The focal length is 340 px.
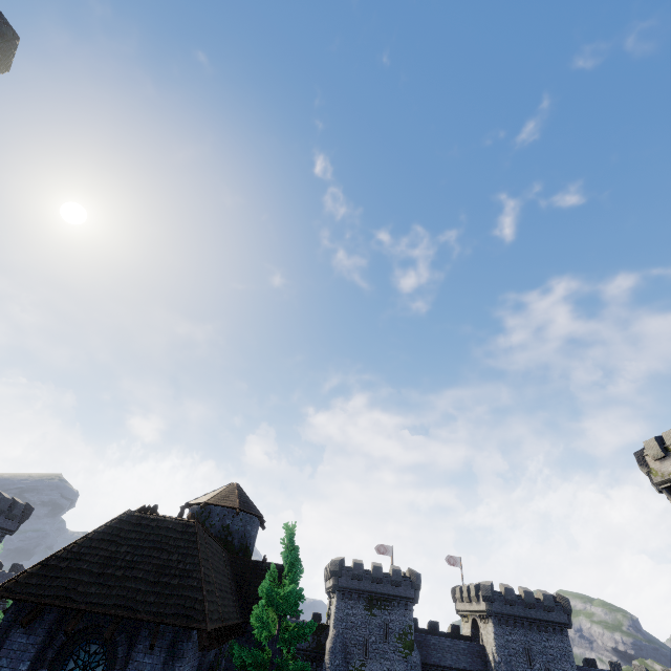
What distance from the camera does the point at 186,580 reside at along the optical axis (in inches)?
475

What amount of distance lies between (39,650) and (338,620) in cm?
4006

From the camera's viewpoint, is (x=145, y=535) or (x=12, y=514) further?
(x=12, y=514)

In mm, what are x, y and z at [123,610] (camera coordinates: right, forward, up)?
(-6887, 10883, -8927)

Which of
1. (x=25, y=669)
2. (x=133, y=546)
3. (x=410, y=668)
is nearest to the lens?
(x=25, y=669)

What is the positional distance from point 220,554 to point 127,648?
8.58 m

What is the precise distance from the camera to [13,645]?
10273 millimetres

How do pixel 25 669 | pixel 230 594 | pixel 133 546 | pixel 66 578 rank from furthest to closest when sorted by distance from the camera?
1. pixel 230 594
2. pixel 133 546
3. pixel 66 578
4. pixel 25 669

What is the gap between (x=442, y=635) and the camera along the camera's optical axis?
4569 centimetres

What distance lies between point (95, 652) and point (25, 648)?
1951 millimetres

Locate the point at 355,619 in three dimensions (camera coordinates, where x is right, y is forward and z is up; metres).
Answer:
(2.49, 40.81, -34.50)

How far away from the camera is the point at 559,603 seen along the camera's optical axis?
43.8 meters

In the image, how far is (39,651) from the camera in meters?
10.4

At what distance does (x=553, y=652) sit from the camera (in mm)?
40906

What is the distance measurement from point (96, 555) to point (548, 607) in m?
54.4

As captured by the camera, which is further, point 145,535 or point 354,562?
point 354,562

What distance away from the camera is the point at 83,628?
1094 cm

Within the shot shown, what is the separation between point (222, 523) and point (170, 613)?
13489 mm

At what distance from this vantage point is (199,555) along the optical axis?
1300 cm

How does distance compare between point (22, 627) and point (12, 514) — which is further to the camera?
point (12, 514)

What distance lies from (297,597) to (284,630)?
1.47m

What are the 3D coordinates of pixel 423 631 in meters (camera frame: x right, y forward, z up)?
(11.93, 45.72, -40.36)

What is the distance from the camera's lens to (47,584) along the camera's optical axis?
11227 mm
